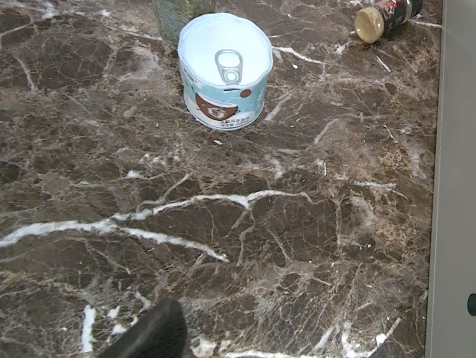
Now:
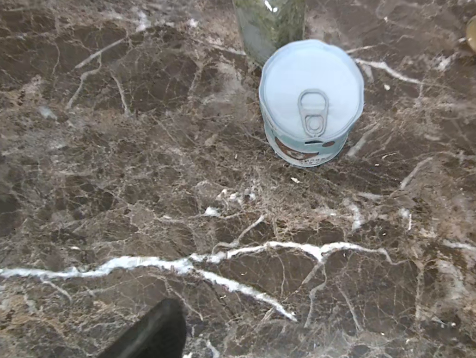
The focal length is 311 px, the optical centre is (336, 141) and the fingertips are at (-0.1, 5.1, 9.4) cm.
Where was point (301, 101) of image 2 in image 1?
[217, 59]
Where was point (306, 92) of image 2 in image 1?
[221, 52]
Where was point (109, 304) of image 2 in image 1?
[18, 273]
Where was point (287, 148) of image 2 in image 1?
[208, 105]
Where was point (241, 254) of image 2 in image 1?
[168, 210]
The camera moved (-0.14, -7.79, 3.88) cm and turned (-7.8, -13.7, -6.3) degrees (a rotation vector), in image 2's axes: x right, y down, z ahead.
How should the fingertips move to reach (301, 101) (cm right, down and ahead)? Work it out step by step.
Same point in image 1: (217, 59)
Lens distortion: small
Without the rotation = (217, 59) rotated by (7.8, 13.7, 6.3) degrees = (305, 9)
Parallax in y = 9 - 101 = -92 px
Pixels from centre = 9 - 141 = -132 px
Depth = (focal length × move down - pixels from centre × move ahead) / parallax = (311 × (-7.79) - (-132) × 3.88) / (-92) = (-2422.69 - (-512.16)) / (-92) = -1910.53 / (-92) = 20.8 cm
Right of the camera ≈ -2.4 cm
Down from the camera ≈ -2.5 cm
Offset = (right, down, depth) - fingertips = (-2.4, -2.5, 20.8) - (-0.1, 5.1, 9.4) = (-2.3, -7.6, 11.4) cm
Would closing now pinch that exact spot? no
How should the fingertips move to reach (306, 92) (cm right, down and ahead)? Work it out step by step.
Same point in image 1: (221, 52)
Lens distortion: small
Without the rotation = (221, 52) rotated by (7.8, 13.7, 6.3) degrees = (309, 2)
Parallax in y = 2 - 92 = -90 px
Pixels from centre = 2 - 141 = -139 px
Depth = (focal length × move down - pixels from centre × move ahead) / parallax = (311 × (-7.79) - (-139) × 3.88) / (-90) = (-2422.69 - (-539.32)) / (-90) = -1883.37 / (-90) = 20.9 cm
Right of the camera ≈ -2.0 cm
Down from the camera ≈ -3.0 cm
Offset = (right, down, depth) - fingertips = (-2.0, -3.0, 20.9) - (-0.1, 5.1, 9.4) = (-1.9, -8.1, 11.5) cm
Would closing now pinch that exact spot? no
